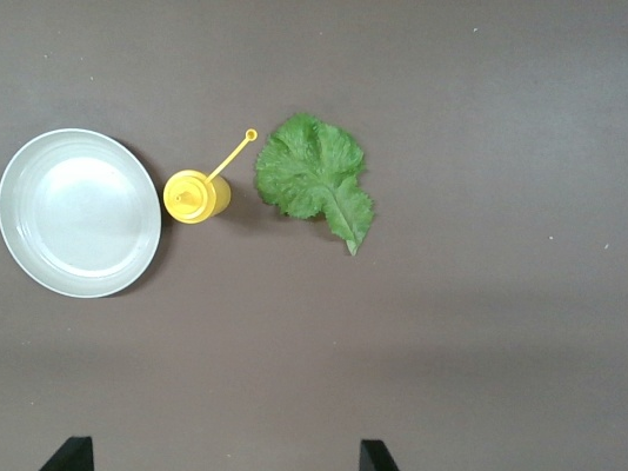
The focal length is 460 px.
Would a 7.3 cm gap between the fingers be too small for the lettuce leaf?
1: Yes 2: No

1

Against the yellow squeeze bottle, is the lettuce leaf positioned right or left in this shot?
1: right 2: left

1

